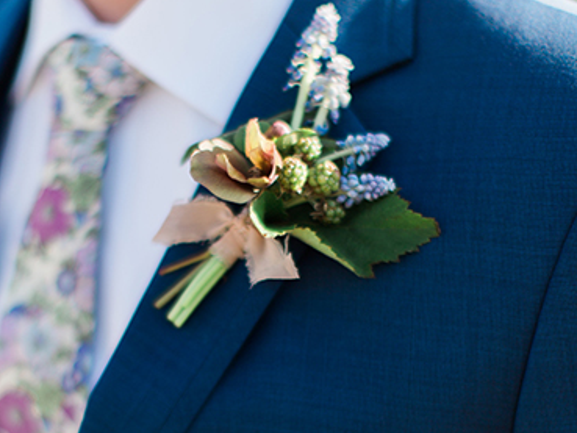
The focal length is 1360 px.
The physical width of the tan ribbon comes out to 1 inch.
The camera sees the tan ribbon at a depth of 22 inches.
